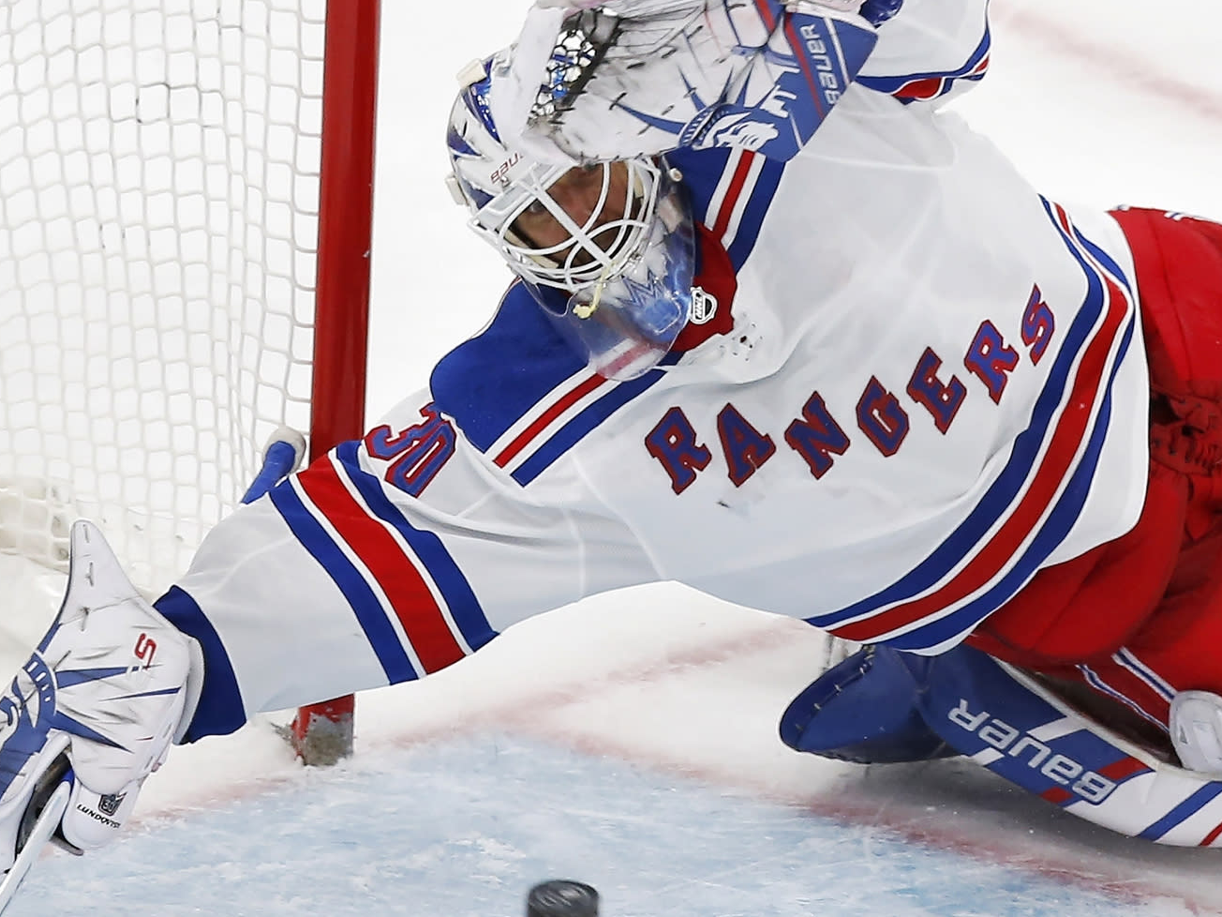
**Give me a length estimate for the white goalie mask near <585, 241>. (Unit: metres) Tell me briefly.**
The actual length of the white goalie mask near <585, 241> is close to 0.29 meters.

